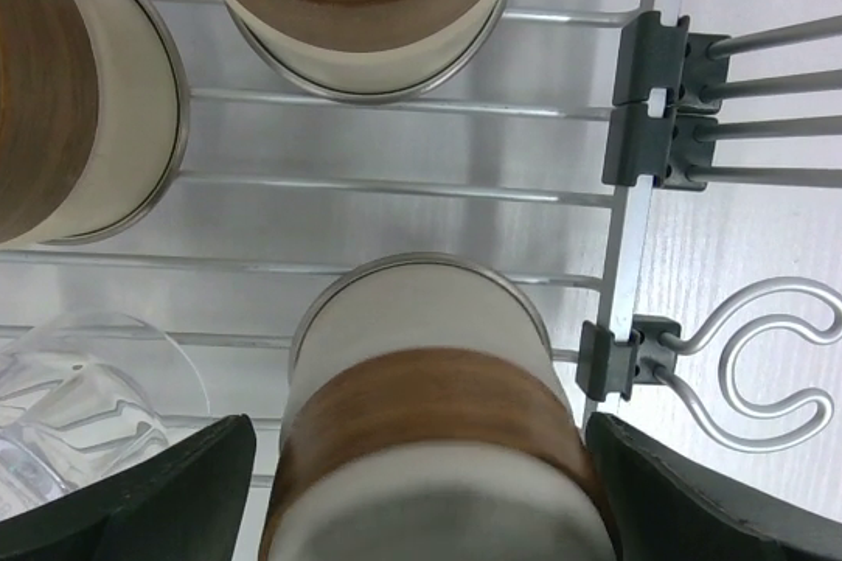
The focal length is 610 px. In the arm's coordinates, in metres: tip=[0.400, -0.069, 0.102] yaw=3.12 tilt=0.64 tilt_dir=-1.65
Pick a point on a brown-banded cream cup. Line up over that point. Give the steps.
Brown-banded cream cup: at (437, 491)
Where the gripper would land: (417, 430)
Gap right in the image ~ 0.002 m
Gap up in the image ~ 0.010 m, after correcting for the viewing angle (in raw pixels, the point is below the landing spot)
Image right, in the arm's axes = (cos(yaw), sin(yaw)) = (cos(3.12), sin(3.12)) = (-1.000, 0.022)
Image up, in the arm's axes = (-sin(yaw), cos(yaw)) = (-0.022, -1.000)
Move = gap right * image right + gap up * image up = 0.002 * (-1.000, 0.022) + 0.010 * (-0.022, -1.000) = (-0.002, -0.010) m
Target = tip + move = (0.400, -0.069) + (-0.002, -0.010) = (0.398, -0.079) m
Length of the move = sqrt((-0.002)**2 + (-0.010)**2) = 0.010 m
Lined up already (within 0.02 m)? 0.010 < 0.02, so yes
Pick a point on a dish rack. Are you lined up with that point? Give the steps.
Dish rack: at (373, 187)
Where the gripper would land: (417, 430)
Gap right in the image ~ -0.012 m
Gap up in the image ~ 0.061 m
Image right, in the arm's axes = (cos(yaw), sin(yaw)) = (cos(3.12), sin(3.12)) = (-1.000, 0.022)
Image up, in the arm's axes = (-sin(yaw), cos(yaw)) = (-0.022, -1.000)
Move = gap right * image right + gap up * image up = -0.012 * (-1.000, 0.022) + 0.061 * (-0.022, -1.000) = (0.011, -0.061) m
Target = tip + move = (0.400, -0.069) + (0.011, -0.061) = (0.411, -0.130) m
Length of the move = sqrt(0.011**2 + (-0.061)**2) = 0.062 m
Lined up (within 0.02 m)? 0.062 >= 0.02, so no
